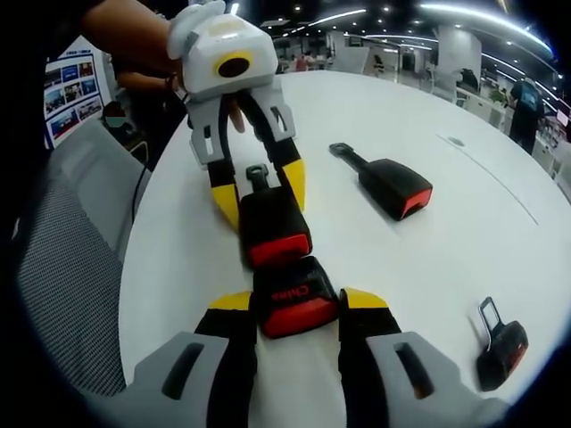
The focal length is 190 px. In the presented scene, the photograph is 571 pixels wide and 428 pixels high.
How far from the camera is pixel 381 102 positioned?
40.7 cm

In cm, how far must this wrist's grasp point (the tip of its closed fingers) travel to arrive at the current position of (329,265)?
3.3

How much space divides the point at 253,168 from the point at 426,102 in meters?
0.654

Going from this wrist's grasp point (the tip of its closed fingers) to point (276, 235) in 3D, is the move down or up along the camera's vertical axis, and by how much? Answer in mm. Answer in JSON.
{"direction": "up", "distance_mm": 46}

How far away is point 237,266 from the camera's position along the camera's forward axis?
138mm

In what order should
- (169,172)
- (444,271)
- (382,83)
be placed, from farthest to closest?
(382,83) → (169,172) → (444,271)

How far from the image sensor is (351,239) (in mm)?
142

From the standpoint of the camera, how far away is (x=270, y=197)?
155mm

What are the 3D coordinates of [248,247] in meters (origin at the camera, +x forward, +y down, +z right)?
(0.122, 0.024, -0.028)

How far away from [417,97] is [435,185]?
0.608 m

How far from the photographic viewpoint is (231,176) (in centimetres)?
15.2

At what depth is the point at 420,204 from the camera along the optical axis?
14.7cm

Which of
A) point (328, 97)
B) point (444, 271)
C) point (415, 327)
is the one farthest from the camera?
point (328, 97)

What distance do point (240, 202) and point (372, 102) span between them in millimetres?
465

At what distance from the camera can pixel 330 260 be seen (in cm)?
13.2

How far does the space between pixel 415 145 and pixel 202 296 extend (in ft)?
1.083

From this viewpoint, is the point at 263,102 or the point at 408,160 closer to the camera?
the point at 263,102

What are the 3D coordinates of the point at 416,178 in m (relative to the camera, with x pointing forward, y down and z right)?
(0.147, -0.030, 0.116)

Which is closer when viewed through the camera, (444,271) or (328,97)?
(444,271)

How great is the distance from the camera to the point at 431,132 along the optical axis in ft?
0.897

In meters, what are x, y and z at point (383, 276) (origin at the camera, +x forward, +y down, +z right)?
(0.117, 0.047, 0.065)

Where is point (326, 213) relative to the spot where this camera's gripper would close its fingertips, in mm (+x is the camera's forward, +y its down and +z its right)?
(38, -60, 27)

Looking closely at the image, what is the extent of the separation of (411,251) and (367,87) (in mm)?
702

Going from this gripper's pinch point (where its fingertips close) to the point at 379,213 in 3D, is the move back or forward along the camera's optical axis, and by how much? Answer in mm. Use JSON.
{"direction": "forward", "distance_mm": 31}

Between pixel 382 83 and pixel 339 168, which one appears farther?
pixel 382 83

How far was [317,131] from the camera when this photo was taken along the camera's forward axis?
288 millimetres

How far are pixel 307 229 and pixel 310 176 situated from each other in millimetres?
92
